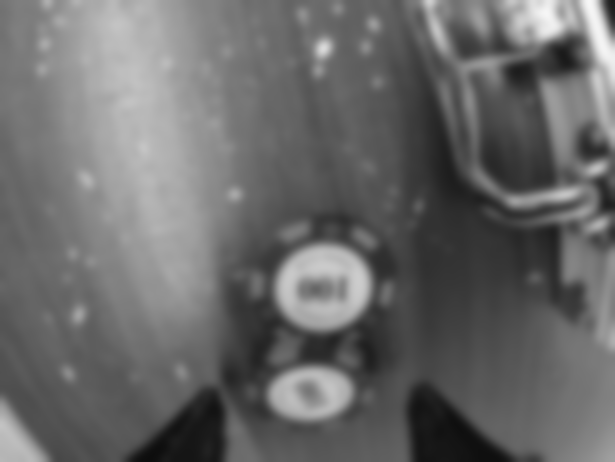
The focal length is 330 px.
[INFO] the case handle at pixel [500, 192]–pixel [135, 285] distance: 106 mm
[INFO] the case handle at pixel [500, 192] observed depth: 75 mm
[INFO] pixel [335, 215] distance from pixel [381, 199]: 13 mm
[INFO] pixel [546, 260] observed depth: 96 mm
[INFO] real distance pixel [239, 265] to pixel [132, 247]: 33 mm
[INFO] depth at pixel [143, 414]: 101 mm
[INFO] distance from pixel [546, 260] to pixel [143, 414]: 162 mm
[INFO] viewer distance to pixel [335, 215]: 86 mm
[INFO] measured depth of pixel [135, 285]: 88 mm
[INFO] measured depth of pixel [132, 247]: 85 mm
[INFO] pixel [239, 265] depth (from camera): 88 mm
